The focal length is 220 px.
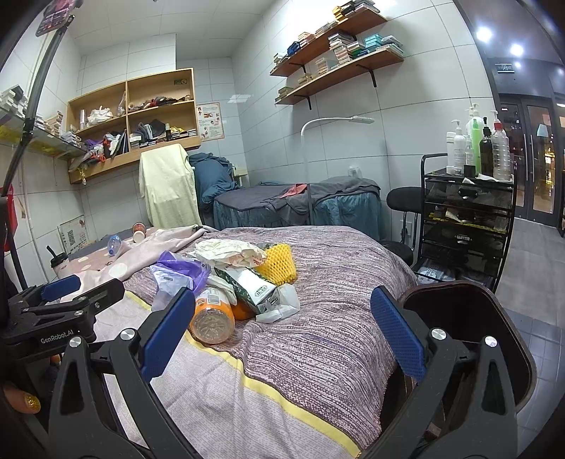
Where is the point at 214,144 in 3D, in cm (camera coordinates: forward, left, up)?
(287.1, 99.8, 121.0)

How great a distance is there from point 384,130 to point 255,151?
1994 millimetres

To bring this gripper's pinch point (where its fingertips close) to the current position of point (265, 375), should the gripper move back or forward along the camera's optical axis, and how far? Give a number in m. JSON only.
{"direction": "forward", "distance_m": 0.041}

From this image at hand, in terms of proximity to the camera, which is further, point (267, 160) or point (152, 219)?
point (267, 160)

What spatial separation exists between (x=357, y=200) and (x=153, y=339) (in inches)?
44.44

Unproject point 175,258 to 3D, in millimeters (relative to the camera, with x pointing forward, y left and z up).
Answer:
(355, 196, -55)

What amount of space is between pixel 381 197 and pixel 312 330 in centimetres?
130.5

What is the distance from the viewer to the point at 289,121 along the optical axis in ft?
6.454

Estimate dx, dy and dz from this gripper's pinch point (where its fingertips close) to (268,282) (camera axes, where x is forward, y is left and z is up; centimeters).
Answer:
(19.7, 2.4, -4.8)

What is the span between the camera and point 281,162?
2.301m

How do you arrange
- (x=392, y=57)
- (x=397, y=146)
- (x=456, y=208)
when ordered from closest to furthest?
(x=456, y=208), (x=392, y=57), (x=397, y=146)

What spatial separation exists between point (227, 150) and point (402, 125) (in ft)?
8.297

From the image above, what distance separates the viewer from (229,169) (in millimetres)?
2858

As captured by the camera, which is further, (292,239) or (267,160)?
(267,160)

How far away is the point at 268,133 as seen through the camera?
2.373m

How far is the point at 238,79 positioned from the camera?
8.812ft

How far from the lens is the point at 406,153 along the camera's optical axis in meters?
1.077

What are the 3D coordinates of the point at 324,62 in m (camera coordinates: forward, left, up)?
(1.131, -0.272, 1.113)

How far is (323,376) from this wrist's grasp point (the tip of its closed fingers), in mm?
119

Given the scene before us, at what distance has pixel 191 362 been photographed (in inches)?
7.73

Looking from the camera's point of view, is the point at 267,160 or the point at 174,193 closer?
the point at 174,193

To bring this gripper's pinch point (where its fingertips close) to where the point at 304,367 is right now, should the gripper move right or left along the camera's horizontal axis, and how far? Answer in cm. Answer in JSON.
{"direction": "right", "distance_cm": 2.0}

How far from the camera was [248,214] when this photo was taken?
1.420m

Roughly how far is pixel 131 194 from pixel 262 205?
5.316 ft

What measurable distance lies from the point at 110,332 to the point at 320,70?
5.471 ft

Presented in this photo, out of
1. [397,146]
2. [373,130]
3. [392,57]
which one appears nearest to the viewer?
[392,57]

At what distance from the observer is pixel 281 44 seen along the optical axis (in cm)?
163.8
